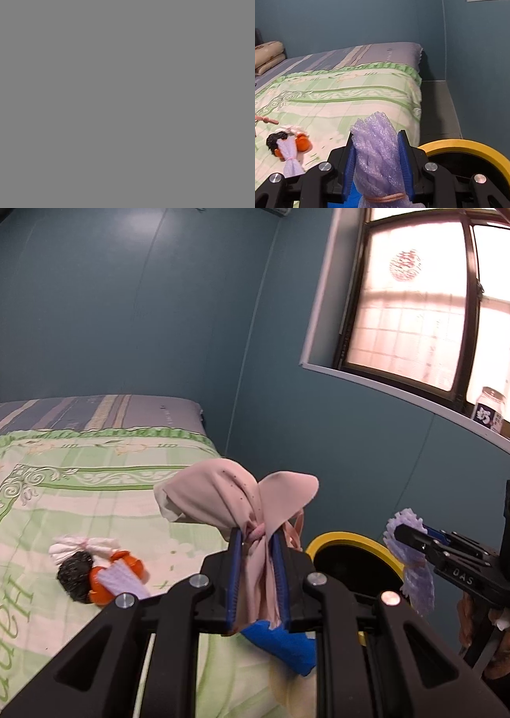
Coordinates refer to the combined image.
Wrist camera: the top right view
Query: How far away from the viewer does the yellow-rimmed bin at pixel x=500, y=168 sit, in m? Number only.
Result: 0.26
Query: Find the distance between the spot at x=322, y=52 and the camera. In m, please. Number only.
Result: 1.88
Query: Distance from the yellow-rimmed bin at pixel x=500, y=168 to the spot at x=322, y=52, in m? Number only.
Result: 2.04
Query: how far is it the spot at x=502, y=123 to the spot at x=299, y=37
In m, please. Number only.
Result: 2.25
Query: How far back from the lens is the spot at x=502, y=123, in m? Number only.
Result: 0.47
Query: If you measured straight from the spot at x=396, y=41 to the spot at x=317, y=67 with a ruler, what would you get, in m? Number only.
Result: 0.88
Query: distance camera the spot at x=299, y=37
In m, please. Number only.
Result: 1.86
